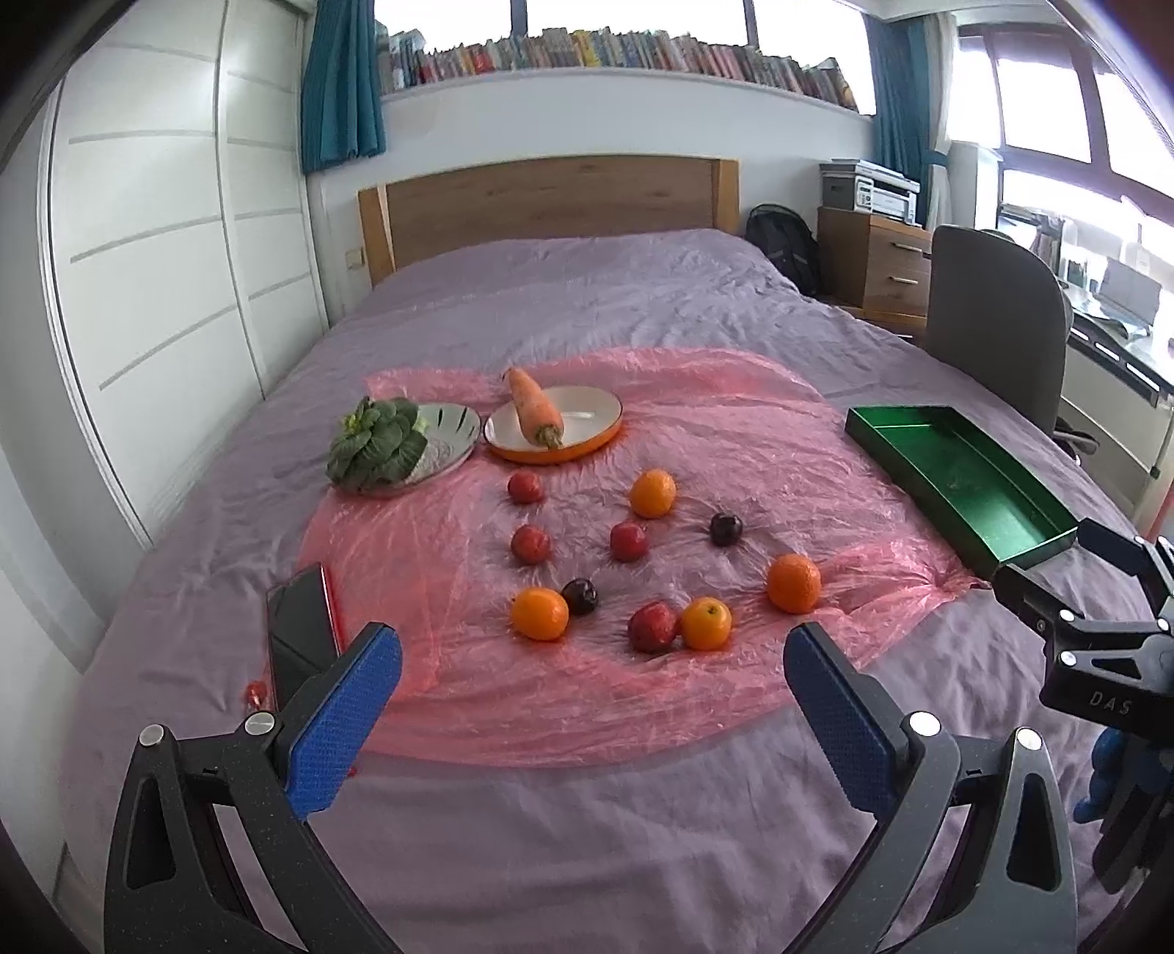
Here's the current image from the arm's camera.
With y measured upward from the image's bottom edge, which of the phone or the carrot comes first when sorting by y ascending?
the phone
A list sorted from nearest to farthest from the camera puts the phone before the carrot. Is that order wrong or correct?
correct
If the phone stays put and the carrot is nudged so they separate, which way is the carrot nudged, left or right, as the camera sees it?
right
Does moving the carrot a short way to the right in the image take it farther from the phone?
yes
In pixel coordinates with the origin at the top-left and y increasing downward, which has the larger y value: the carrot or the phone?
the phone
A robot reported the carrot as the more distant object compared with the red apple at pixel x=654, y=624. Was that report accurate?
yes
